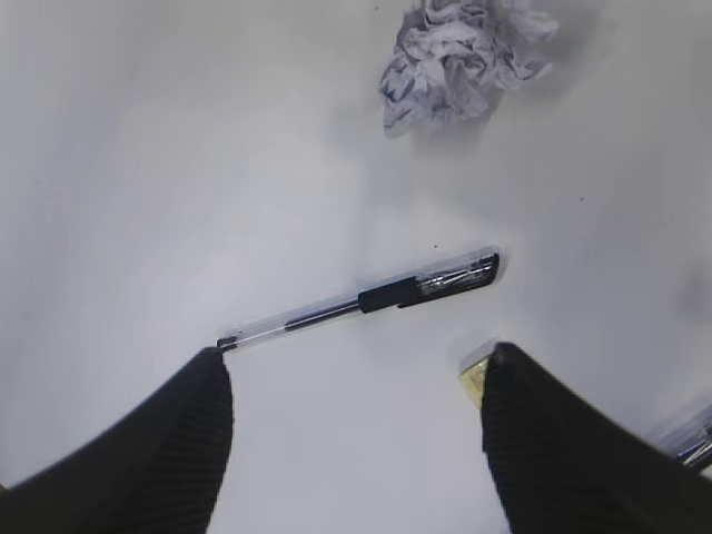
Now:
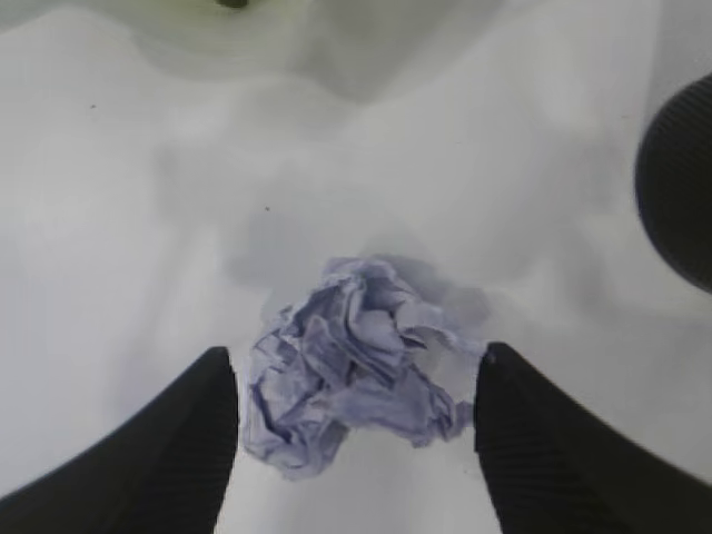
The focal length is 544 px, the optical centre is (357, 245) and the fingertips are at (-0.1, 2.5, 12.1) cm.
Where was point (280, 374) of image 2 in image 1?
[397, 73]
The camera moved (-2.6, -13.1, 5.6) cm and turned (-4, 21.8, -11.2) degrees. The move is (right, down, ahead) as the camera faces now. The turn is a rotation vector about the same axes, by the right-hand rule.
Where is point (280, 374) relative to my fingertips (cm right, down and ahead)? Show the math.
Same point in image 1: (397, 73)
Lens distortion: small
Corrected for the turn = (397, 73) rotated by (4, -21.8, 11.2) degrees = (224, 14)
Disparity in y = 14 - 374 = -360 px
Pixels from centre = 14 - 245 = -231 px
Depth = (focal length * move down - pixels from centre * move ahead) / disparity = (544 * (-13.1) - (-231) * 5.6) / (-360) = (-7126.4 - (-1293.6)) / (-360) = -5832.8 / (-360) = 16.2 cm
Right of the camera = (x - centre x) * depth / focal length = (280 - 357) * 16.2 / 544 = -2.3 cm
Down from the camera = (y - centre y) * depth / focal length = (374 - 245) * 16.2 / 544 = 3.8 cm
From the fingertips = (right, down, depth) - fingertips = (-2.3, 3.8, 16.2) - (-0.1, 2.5, 12.1) = (-2.2, 1.3, 4.1) cm
Between the fingers? no
